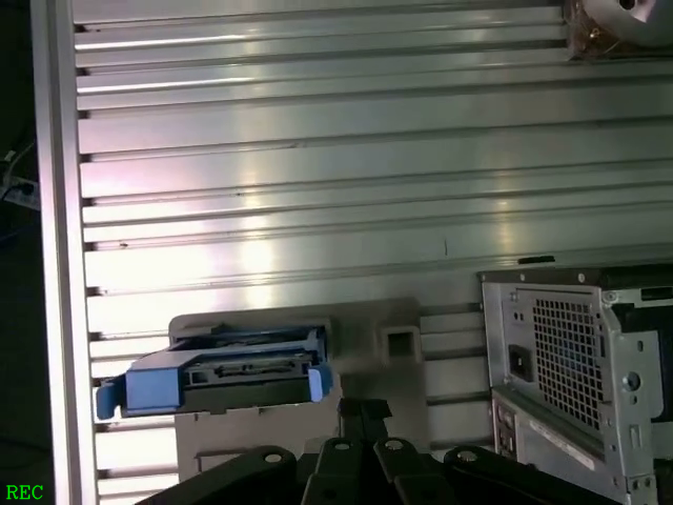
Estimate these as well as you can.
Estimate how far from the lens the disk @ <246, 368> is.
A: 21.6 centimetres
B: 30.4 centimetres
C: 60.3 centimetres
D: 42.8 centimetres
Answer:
A
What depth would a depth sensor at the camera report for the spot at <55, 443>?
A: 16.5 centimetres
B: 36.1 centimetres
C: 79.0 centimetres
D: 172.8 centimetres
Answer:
B
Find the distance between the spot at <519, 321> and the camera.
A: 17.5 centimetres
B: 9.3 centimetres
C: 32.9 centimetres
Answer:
C
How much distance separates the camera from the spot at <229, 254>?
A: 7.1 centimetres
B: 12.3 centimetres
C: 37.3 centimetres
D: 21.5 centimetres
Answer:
C
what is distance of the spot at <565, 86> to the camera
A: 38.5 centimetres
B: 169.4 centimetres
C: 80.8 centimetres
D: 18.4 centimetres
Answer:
A
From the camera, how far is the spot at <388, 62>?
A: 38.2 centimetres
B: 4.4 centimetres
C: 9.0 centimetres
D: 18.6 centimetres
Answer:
A
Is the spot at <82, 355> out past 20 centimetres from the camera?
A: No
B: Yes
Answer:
B
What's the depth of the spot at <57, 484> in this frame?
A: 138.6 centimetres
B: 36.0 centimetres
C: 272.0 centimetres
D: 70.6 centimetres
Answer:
B
